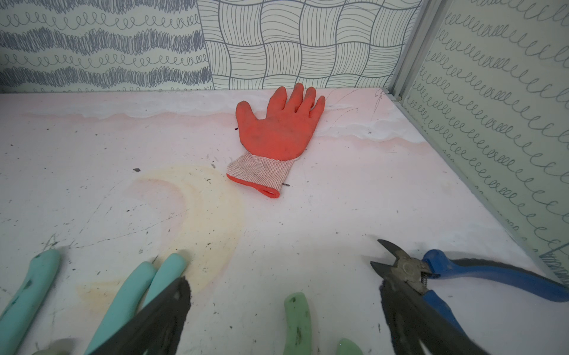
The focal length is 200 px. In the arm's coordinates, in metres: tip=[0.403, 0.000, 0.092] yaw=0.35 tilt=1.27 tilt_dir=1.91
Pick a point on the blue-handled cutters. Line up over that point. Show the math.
Blue-handled cutters: pixel (492, 273)
Going straight down, the gripper lands at: (278, 326)
Offset right in the picture ≈ 0.175 m
Offset up in the picture ≈ 0.032 m
Picture right, in the arm's axes = (cos(yaw), sin(yaw)) = (cos(0.35), sin(0.35)) = (0.939, 0.343)
Picture up, in the arm's axes = (-sin(yaw), cos(yaw)) = (-0.343, 0.939)
Move = offset right * picture right + offset up * picture up = 0.175 * (0.939, 0.343) + 0.032 * (-0.343, 0.939) = (0.153, 0.090) m
Goal = tip + move = (0.403, 0.000) + (0.153, 0.090) = (0.556, 0.090) m
Distance to move = sqrt(0.153^2 + 0.090^2) = 0.178 m
Lined up before moving (within 0.02 m)? 0.178 >= 0.02, so no
